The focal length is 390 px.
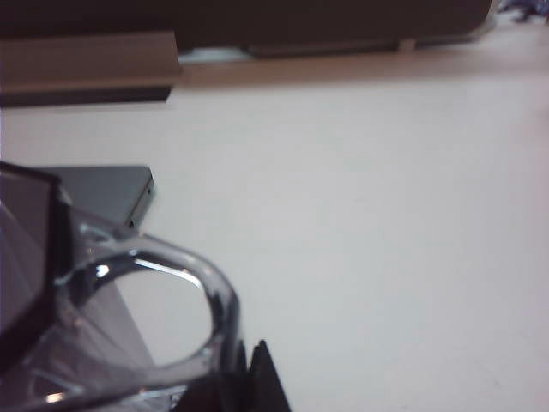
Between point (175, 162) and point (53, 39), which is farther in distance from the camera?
point (53, 39)

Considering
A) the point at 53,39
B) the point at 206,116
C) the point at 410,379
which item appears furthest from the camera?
the point at 53,39

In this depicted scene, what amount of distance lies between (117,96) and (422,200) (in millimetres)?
391

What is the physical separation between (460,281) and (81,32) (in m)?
0.550

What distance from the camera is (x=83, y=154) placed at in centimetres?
38.3

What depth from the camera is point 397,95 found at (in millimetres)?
452

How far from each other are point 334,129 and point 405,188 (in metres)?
0.115

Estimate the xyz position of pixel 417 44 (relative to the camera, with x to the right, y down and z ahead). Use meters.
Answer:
(0.205, -0.239, 0.584)

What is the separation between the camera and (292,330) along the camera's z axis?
21.8 cm

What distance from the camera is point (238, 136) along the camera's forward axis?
0.397 metres

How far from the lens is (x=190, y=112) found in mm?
445

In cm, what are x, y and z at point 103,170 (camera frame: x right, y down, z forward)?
(-14.3, -2.8, 31.8)

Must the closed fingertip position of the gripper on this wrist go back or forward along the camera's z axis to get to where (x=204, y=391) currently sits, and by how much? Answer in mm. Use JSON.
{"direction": "back", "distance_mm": 17}

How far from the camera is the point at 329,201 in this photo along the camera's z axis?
305 millimetres

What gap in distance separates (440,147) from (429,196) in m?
0.078

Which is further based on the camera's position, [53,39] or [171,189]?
[53,39]

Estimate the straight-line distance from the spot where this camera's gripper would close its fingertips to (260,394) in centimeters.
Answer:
1.7

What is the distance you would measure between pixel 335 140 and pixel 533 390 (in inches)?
10.02

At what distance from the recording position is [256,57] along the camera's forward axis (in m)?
0.584

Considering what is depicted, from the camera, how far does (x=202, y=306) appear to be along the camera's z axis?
23.1cm

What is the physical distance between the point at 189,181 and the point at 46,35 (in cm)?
37.2

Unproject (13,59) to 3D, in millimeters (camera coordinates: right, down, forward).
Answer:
(-361, -197, 529)

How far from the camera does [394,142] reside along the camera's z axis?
0.371m

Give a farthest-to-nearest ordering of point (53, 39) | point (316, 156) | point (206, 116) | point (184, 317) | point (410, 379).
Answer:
1. point (53, 39)
2. point (206, 116)
3. point (316, 156)
4. point (184, 317)
5. point (410, 379)

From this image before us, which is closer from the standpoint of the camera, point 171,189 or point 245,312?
point 245,312

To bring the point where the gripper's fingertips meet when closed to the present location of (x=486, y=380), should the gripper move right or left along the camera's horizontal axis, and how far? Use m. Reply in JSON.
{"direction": "right", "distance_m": 0.110}

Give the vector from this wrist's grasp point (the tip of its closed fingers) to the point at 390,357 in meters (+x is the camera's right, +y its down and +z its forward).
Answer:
(0.066, 0.042, 0.107)
